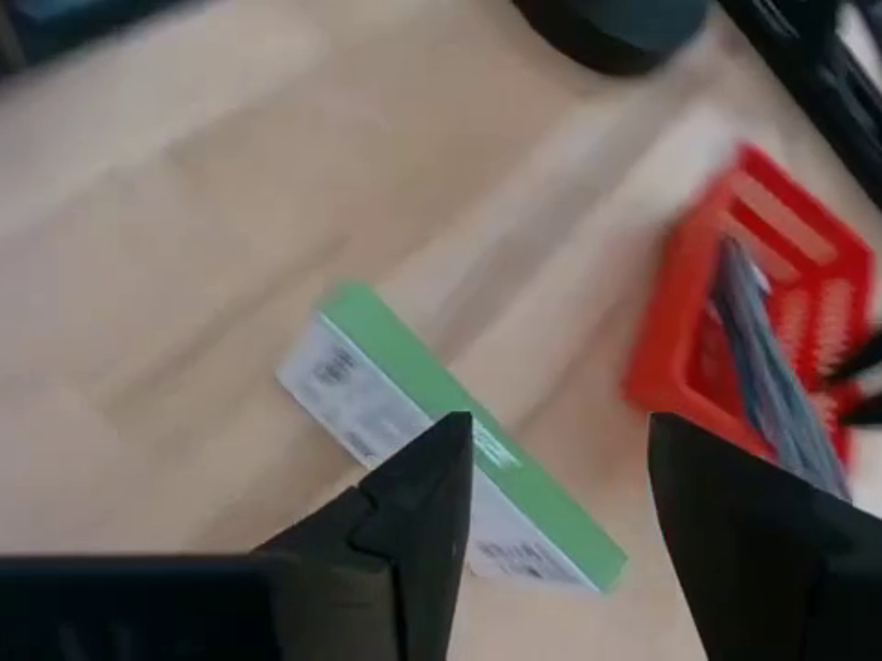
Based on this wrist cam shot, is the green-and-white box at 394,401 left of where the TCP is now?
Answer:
Yes
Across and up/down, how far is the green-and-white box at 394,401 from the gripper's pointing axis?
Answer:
1.6 inches left and 0.8 inches down
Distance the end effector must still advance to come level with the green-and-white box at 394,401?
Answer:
2.2 inches
